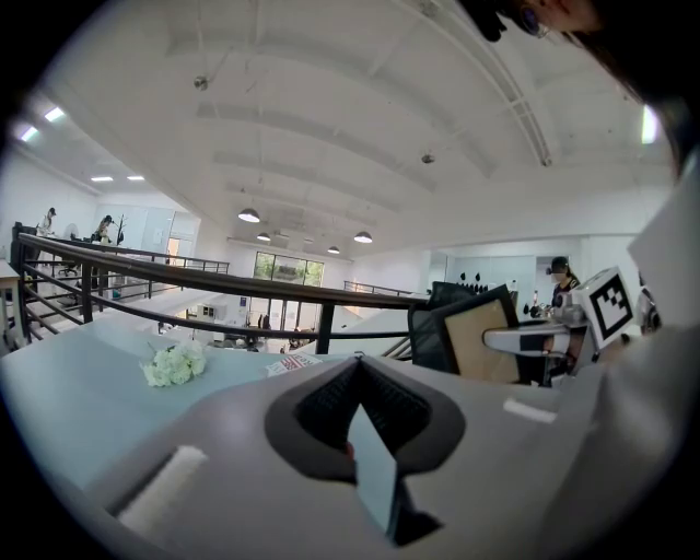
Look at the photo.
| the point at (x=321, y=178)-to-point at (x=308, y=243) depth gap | 2.67 m |
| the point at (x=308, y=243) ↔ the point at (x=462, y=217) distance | 5.28 m |
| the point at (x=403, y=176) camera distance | 3.25 m |
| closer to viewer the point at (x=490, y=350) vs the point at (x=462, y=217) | The point at (x=490, y=350) |
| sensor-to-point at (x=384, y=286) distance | 5.48 m |
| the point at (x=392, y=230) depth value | 5.07 m |
